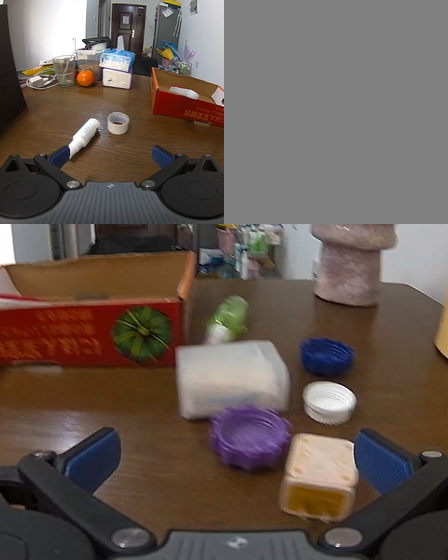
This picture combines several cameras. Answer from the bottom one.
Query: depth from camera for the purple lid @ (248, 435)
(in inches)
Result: 9.2 inches
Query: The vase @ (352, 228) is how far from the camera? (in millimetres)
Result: 468 millimetres
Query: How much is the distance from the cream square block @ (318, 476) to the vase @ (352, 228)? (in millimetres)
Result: 385 millimetres
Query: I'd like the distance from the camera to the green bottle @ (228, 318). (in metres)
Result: 0.397 metres
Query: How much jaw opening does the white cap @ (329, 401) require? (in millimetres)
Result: 42 millimetres
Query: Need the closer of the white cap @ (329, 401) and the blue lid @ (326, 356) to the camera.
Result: The white cap
